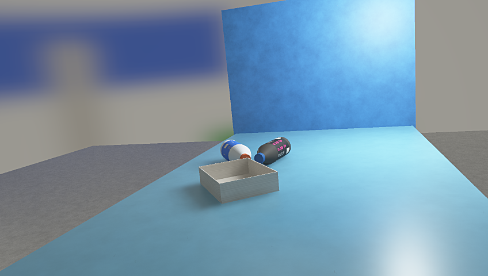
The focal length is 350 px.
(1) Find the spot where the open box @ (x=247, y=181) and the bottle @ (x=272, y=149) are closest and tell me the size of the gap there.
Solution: 4.7 cm
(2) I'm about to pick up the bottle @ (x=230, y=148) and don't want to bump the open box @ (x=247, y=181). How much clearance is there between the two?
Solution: 3.5 cm
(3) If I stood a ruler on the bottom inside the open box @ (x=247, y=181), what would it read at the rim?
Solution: 4.5 cm
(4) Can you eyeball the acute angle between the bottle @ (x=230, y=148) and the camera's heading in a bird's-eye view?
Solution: 17 deg
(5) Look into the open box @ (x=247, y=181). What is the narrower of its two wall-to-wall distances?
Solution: 13.9 cm
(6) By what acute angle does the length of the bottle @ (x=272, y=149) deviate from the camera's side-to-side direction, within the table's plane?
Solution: 60 deg
